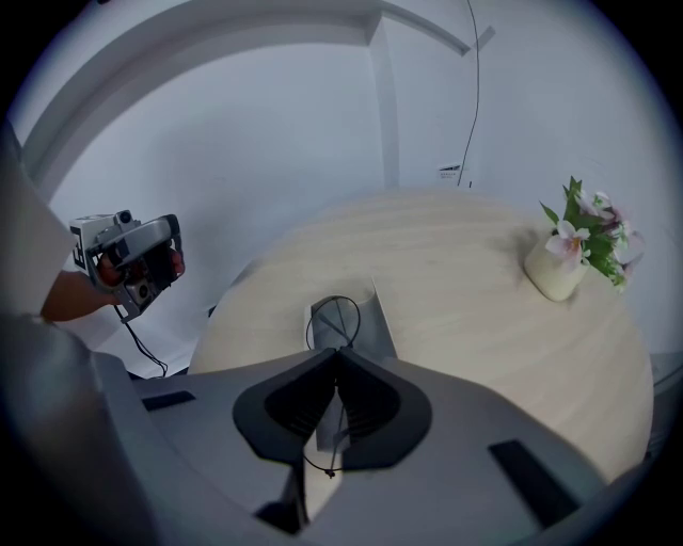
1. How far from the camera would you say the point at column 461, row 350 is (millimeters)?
151mm
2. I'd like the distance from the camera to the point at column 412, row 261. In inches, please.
10.0in
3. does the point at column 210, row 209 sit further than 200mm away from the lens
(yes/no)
yes
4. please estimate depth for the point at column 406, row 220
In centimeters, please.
35.3cm
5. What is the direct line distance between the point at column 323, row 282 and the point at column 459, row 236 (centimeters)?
27.8cm
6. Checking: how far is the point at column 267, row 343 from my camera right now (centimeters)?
20.3cm
